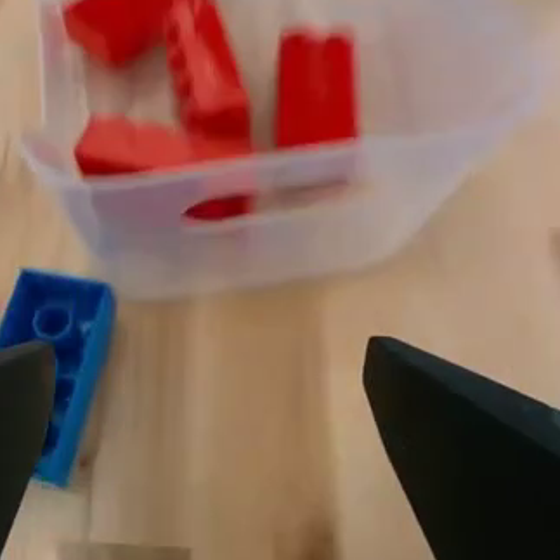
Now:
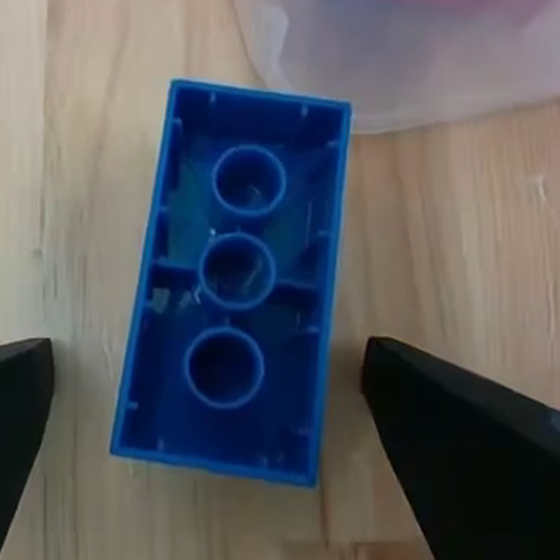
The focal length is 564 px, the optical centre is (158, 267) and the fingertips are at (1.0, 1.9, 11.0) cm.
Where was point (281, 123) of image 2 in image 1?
[73, 298]
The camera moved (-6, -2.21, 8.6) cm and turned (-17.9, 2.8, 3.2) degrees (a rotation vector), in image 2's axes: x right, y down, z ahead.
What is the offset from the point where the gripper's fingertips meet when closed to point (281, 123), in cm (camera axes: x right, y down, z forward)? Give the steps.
In image 1: (73, 298)
Lens distortion: small
With the camera's turn undone = (73, 298) rotated by (17.9, -2.8, -3.2) degrees = (38, 124)
Disparity in x = 38 - 281 = -243 px
Pixels from centre = 38 - 158 = -120 px
Depth = (focal length × move right - pixels from centre × move ahead) / disparity = (564 × (-6) - (-120) × 8.6) / (-243) = (-3384 - (-1032)) / (-243) = -2352 / (-243) = 9.7 cm
Right of the camera = (x - centre x) × depth / focal length = (281 - 158) × 9.7 / 564 = 2.1 cm
Down from the camera = (y - centre y) × depth / focal length = (123 - 267) × 9.7 / 564 = -2.5 cm
From the fingertips = (right, down, depth) - fingertips = (2.1, -2.5, 9.7) - (1.0, 1.9, 11.0) = (1.1, -4.4, -1.3) cm
Would closing now pinch that exact spot? no
